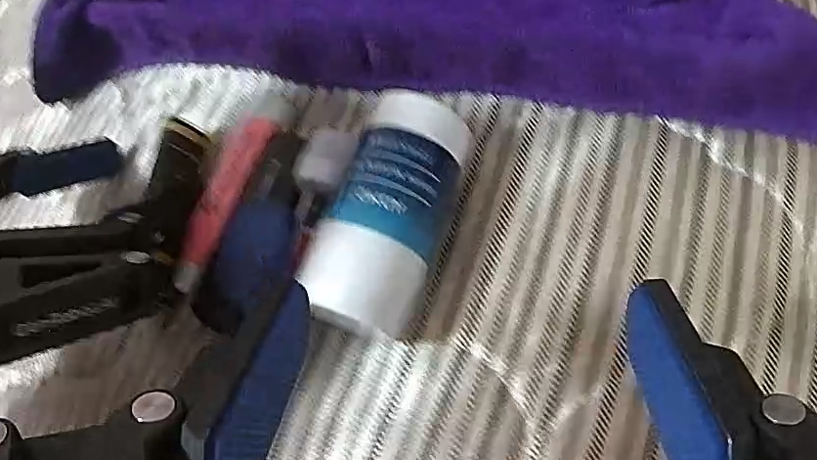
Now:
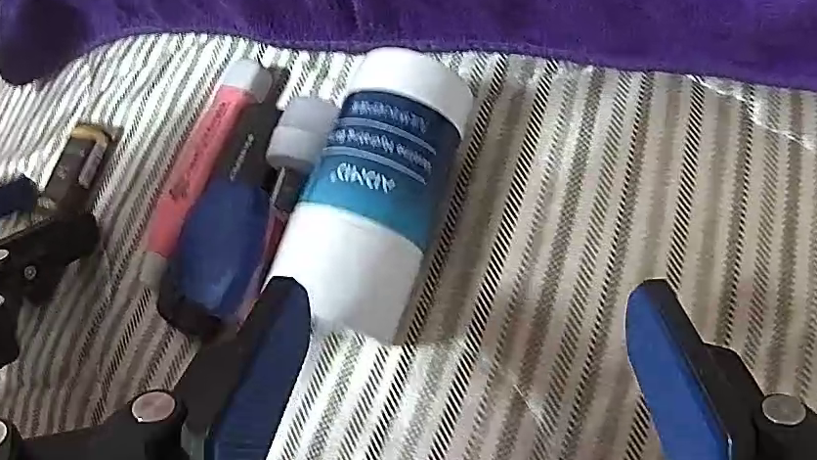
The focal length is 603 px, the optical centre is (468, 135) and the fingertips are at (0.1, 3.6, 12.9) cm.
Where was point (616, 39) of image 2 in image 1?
[597, 88]
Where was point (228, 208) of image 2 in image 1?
[259, 224]
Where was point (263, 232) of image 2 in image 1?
[291, 244]
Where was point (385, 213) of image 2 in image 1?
[395, 230]
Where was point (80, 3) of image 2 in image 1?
[115, 34]
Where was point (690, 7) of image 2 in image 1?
[662, 63]
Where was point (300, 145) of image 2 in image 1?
[322, 171]
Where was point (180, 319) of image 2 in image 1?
[213, 319]
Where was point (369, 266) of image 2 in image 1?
[381, 274]
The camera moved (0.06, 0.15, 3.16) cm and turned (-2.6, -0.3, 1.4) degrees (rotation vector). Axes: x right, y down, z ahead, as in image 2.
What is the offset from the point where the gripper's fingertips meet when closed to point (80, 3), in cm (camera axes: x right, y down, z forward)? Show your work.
In image 1: (115, 34)
Lens distortion: too large to triangulate
Estimated depth ≈ 23.2 cm
Right of the camera ≈ -17.9 cm
Down from the camera ≈ -6.1 cm
From the fingertips = (right, down, depth) - fingertips = (-17.9, -6.1, 23.2) - (0.1, 3.6, 12.9) = (-18.0, -9.7, 10.3) cm
If I closed now, would that point be between the fingertips? no
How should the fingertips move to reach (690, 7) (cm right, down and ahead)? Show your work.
In image 1: (662, 63)
Lens distortion: too large to triangulate
Estimated depth ≈ 15.3 cm
Right of the camera ≈ 6.0 cm
Down from the camera ≈ -3.5 cm
From the fingertips = (right, down, depth) - fingertips = (6.0, -3.5, 15.3) - (0.1, 3.6, 12.9) = (5.9, -7.1, 2.4) cm
If I closed now, would that point be between the fingertips? no
